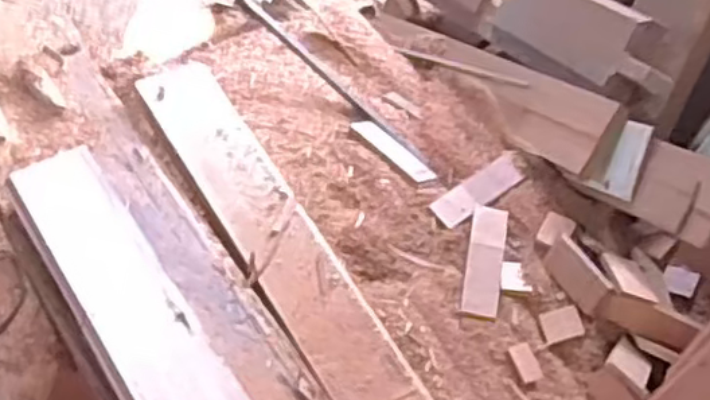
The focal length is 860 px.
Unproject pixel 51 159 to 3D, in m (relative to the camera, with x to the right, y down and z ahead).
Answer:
(-0.358, -0.047, 1.022)

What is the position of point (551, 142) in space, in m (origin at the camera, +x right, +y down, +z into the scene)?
(0.266, -0.078, 1.159)

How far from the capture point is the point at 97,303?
2.929ft

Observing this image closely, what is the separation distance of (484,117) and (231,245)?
0.46 m

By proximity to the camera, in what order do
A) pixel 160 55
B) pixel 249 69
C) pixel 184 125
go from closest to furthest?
pixel 184 125 < pixel 249 69 < pixel 160 55

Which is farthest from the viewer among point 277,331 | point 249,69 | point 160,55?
point 160,55

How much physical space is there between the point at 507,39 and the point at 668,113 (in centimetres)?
29.3

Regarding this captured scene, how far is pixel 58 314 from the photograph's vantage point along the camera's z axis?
0.95 metres

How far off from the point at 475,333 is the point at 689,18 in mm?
520

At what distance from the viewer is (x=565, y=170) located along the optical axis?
1.14 m

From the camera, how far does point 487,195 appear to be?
1.18 m

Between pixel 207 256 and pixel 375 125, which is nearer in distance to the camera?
pixel 207 256

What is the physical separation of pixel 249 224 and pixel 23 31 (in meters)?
0.43

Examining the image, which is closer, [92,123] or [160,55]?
[92,123]

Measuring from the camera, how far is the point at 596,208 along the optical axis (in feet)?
3.81

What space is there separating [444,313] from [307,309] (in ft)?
0.62

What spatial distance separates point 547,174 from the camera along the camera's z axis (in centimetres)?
118.8

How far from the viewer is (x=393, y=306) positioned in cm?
105.6

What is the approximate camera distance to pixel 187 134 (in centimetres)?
108.9

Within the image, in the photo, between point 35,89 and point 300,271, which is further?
point 35,89

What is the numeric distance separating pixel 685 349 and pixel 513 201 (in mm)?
302

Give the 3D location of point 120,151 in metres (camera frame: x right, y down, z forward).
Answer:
(-0.291, -0.060, 1.073)

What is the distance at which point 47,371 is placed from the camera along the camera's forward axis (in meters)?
1.55
